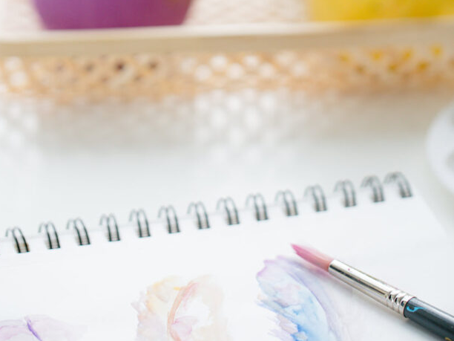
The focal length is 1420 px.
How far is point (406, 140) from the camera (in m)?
0.671
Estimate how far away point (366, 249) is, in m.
0.569
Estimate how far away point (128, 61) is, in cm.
67.5
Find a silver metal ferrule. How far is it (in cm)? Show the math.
Location: (370, 287)
Opposite edges: (329, 264), (405, 304)
Size in pixels = sqrt((405 - 329)^2 + (304 - 264)^2) = 86 px
Actual size: about 3.3 cm
Distance from the camera = focal length * actual size / size in pixels = 1420 * 3.3 / 86 = 54.5 cm
